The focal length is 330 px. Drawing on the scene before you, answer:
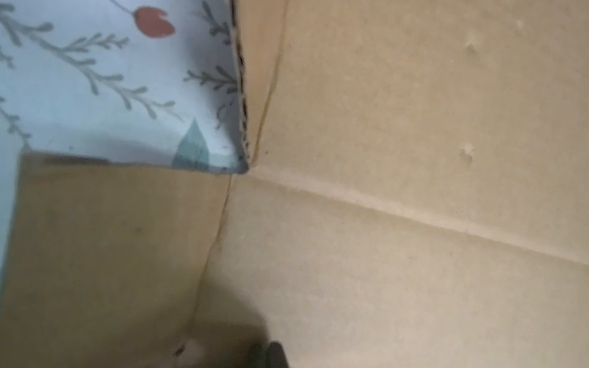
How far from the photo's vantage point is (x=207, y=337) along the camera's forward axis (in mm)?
95

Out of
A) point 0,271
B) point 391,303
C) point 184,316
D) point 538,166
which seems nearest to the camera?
point 0,271

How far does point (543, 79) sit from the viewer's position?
0.138m

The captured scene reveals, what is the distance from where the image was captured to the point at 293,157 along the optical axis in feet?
0.328

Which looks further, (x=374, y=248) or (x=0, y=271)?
(x=374, y=248)

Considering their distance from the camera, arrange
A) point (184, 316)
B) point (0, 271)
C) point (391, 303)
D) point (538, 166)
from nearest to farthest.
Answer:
point (0, 271)
point (184, 316)
point (391, 303)
point (538, 166)

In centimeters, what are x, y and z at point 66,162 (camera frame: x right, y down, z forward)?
(-5.4, -0.5, 7.3)

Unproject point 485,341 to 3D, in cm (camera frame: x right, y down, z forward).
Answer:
(7.0, 5.5, 13.2)

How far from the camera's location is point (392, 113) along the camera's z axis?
10.7 centimetres

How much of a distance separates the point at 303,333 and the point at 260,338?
0.014m

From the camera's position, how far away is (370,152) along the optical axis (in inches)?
4.14

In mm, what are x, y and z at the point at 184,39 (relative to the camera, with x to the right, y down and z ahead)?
(-30, -36, 85)

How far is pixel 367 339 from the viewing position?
4.42 inches

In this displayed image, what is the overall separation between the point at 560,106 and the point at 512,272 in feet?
0.218

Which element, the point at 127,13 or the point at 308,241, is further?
the point at 308,241

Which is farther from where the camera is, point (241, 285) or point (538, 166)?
point (538, 166)

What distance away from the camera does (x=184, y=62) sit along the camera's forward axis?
8.6 cm

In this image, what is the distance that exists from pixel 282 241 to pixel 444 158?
0.200 feet

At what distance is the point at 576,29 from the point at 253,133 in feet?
0.482

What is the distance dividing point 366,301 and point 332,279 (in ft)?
0.045

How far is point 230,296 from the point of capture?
98 mm

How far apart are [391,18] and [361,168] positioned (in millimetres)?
45

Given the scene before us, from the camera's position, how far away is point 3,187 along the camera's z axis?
70mm
